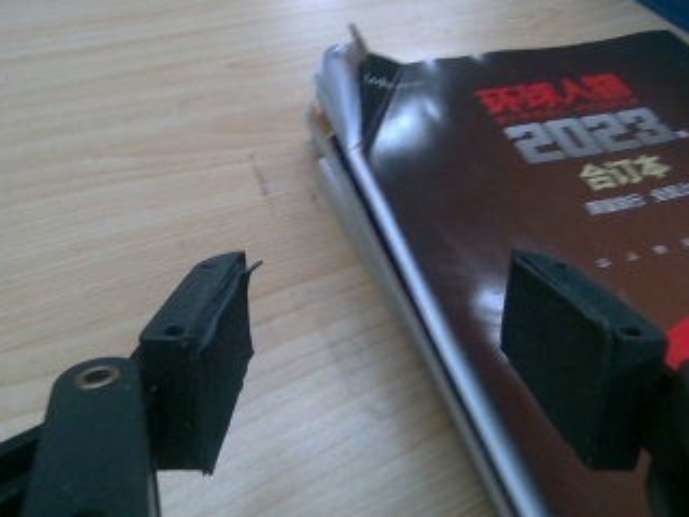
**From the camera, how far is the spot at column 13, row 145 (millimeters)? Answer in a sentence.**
Seen from the camera, the spot at column 13, row 145 lies at a depth of 225mm.

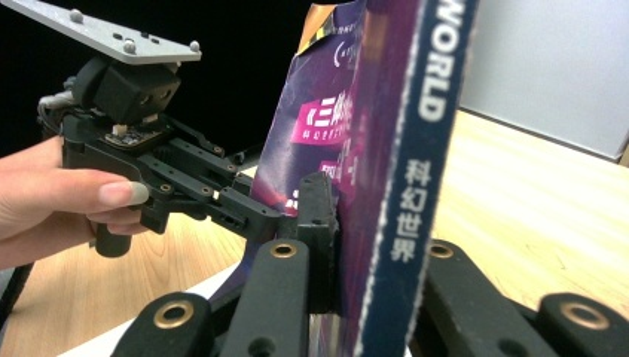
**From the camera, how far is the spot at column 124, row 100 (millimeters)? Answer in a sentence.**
Seen from the camera, the spot at column 124, row 100 lies at a depth of 178mm.

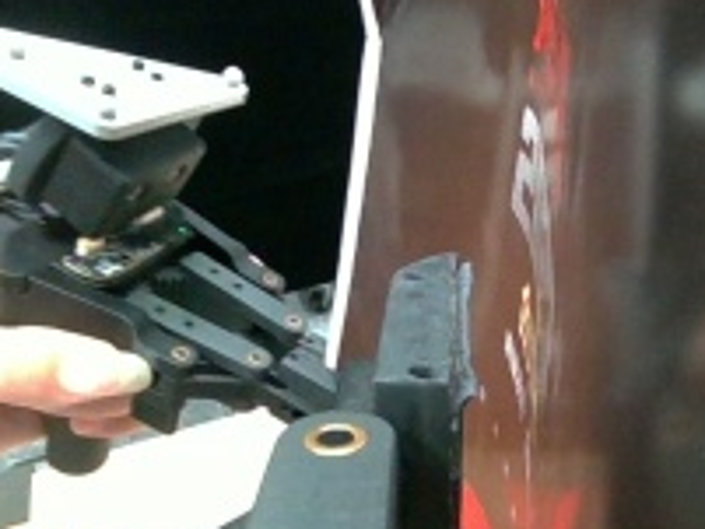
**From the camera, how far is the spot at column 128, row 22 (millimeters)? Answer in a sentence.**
Seen from the camera, the spot at column 128, row 22 lies at a depth of 1189mm.

